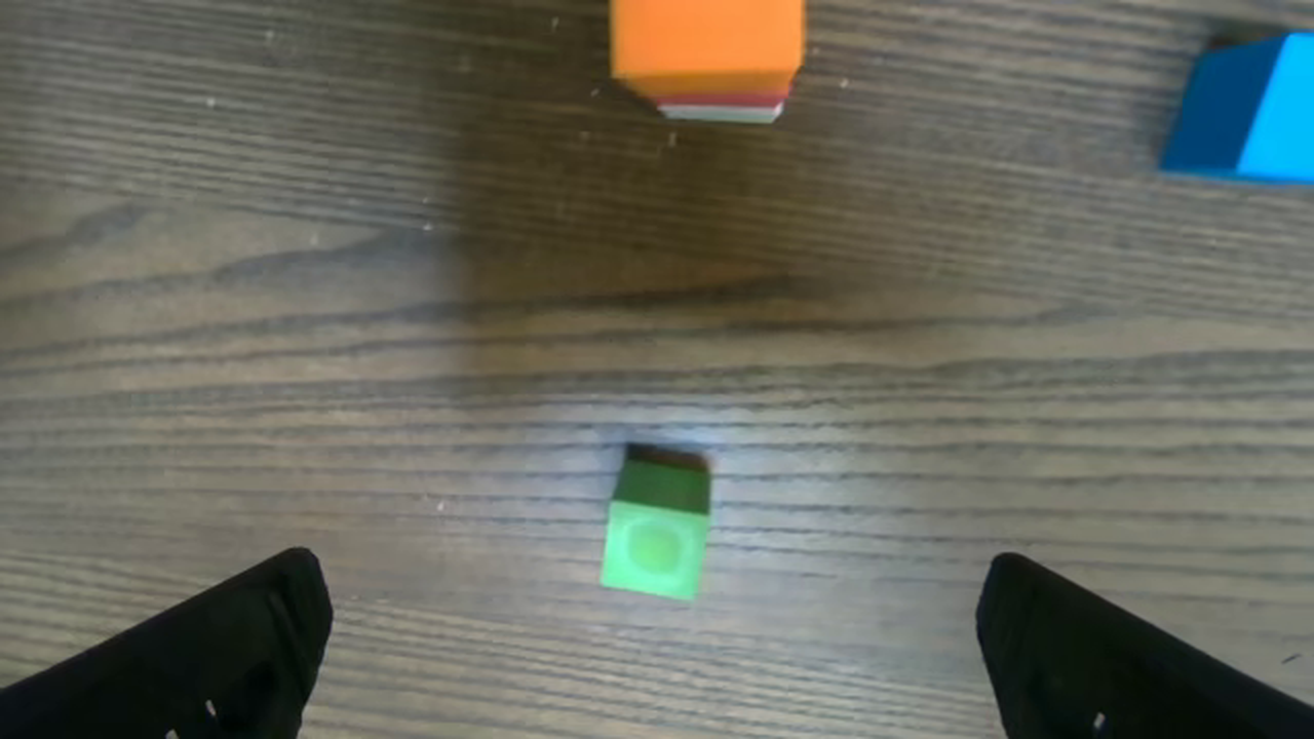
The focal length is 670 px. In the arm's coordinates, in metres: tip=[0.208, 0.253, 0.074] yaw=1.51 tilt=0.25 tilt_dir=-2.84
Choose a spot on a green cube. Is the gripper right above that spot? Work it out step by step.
Green cube: pixel (658, 532)
Spot straight below the gripper: (690, 400)
Gap right in the image ~ -0.006 m
Gap up in the image ~ -0.027 m
Image right, in the arm's axes = (cos(yaw), sin(yaw)) = (cos(1.51), sin(1.51)) = (0.061, 0.998)
Image up, in the arm's axes = (-sin(yaw), cos(yaw)) = (-0.998, 0.061)
Move = gap right * image right + gap up * image up = -0.006 * (0.061, 0.998) + (-0.027) * (-0.998, 0.061) = (0.027, -0.008) m
Target = tip + move = (0.208, 0.253) + (0.027, -0.008) = (0.235, 0.245) m
Length of the move = sqrt(0.027**2 + (-0.008)**2) = 0.028 m
Lined up (within 0.02 m)? 0.028 >= 0.02, so no
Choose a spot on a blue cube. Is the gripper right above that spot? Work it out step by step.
Blue cube: pixel (1243, 107)
Spot straight below the gripper: (690, 400)
Gap right in the image ~ 0.112 m
Gap up in the image ~ 0.076 m
Image right, in the arm's axes = (cos(yaw), sin(yaw)) = (cos(1.51), sin(1.51)) = (0.061, 0.998)
Image up, in the arm's axes = (-sin(yaw), cos(yaw)) = (-0.998, 0.061)
Move = gap right * image right + gap up * image up = 0.112 * (0.061, 0.998) + 0.076 * (-0.998, 0.061) = (-0.069, 0.116) m
Target = tip + move = (0.208, 0.253) + (-0.069, 0.116) = (0.139, 0.369) m
Length of the move = sqrt((-0.069)**2 + 0.116**2) = 0.135 m
Lined up (within 0.02 m)? 0.135 >= 0.02, so no
